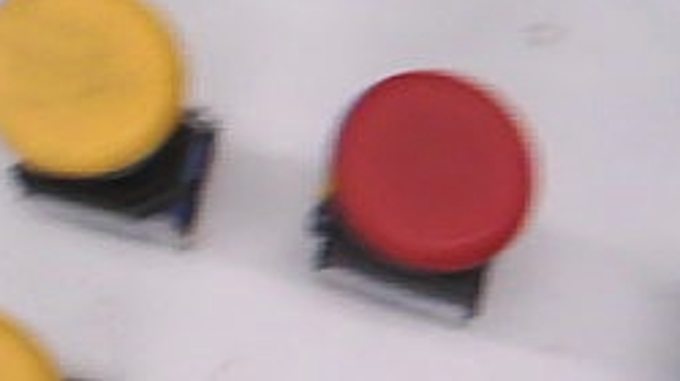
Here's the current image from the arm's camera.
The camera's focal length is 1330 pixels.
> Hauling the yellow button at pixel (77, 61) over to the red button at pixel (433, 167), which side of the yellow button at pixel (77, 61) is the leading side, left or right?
Right
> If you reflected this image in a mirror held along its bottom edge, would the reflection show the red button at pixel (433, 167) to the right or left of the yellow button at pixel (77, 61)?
Right
